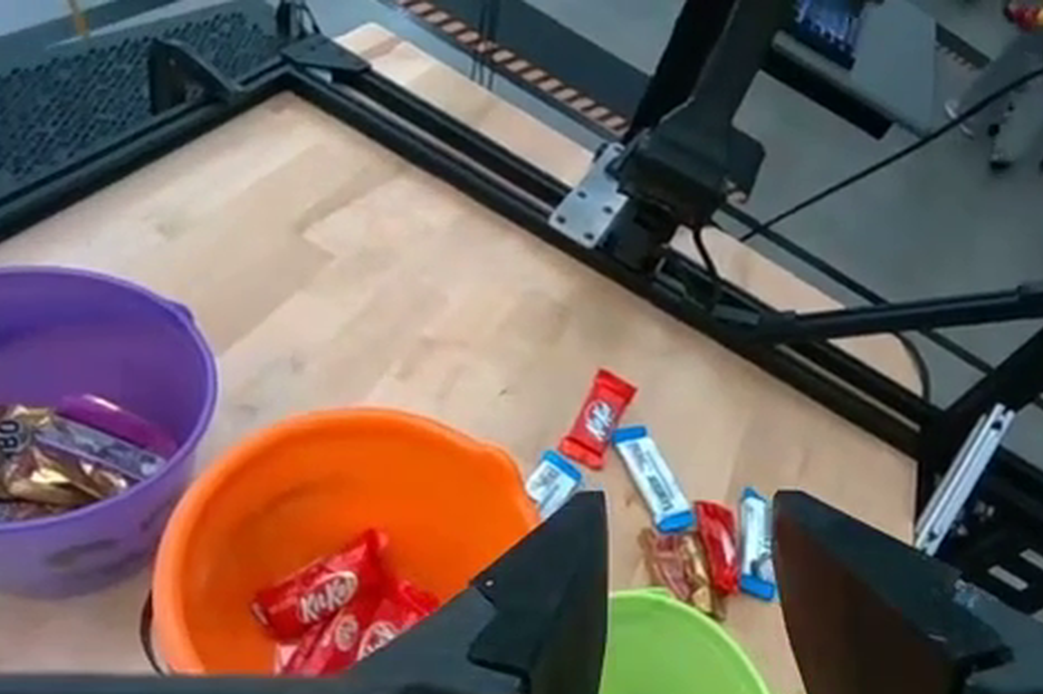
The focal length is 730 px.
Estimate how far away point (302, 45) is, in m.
0.72
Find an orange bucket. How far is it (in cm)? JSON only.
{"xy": [329, 547], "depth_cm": 41.6}
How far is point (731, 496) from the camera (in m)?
0.61
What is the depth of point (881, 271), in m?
2.62
